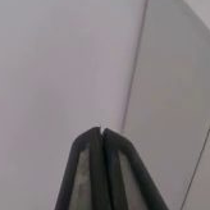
1. For this image, determine the depth of the spot at (x=3, y=26).
About 0.712 m
2. For this image, determine the depth of the spot at (x=30, y=97).
About 0.792 m
3. For this image, determine the depth of the spot at (x=195, y=160).
About 0.517 m
